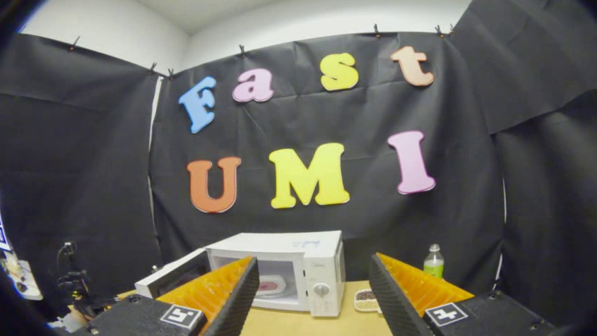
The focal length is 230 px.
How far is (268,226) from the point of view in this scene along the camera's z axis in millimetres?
978

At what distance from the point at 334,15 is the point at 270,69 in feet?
3.307

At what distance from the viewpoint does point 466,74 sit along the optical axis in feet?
2.673

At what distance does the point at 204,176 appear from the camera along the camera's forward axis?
1052 mm

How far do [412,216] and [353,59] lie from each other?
88.7cm

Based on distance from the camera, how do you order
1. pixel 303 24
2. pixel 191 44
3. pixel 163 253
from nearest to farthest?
pixel 163 253 < pixel 303 24 < pixel 191 44

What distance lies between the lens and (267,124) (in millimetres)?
1059

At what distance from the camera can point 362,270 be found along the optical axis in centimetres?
84.2

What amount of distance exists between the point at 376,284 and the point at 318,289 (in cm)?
47.3

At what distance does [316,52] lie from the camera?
105.7 centimetres

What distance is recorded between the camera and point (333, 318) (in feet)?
1.671

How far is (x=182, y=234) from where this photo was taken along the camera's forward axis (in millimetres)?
1002

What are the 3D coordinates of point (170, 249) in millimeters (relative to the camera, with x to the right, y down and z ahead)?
(-680, 487, 994)

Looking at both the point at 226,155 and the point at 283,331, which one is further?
the point at 226,155

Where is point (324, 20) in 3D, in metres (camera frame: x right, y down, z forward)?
(0.201, -1.362, 1.466)

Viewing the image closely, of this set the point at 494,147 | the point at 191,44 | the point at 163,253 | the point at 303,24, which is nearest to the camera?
the point at 494,147

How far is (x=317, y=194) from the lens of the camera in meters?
0.950

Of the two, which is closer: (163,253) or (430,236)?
(430,236)

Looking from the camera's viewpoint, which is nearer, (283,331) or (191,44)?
(283,331)

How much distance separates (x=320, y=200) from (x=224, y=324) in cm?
88.1

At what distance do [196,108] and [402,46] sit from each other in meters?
1.170

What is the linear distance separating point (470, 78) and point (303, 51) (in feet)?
2.935

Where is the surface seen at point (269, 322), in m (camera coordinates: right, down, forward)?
(-0.088, 0.507, 0.512)
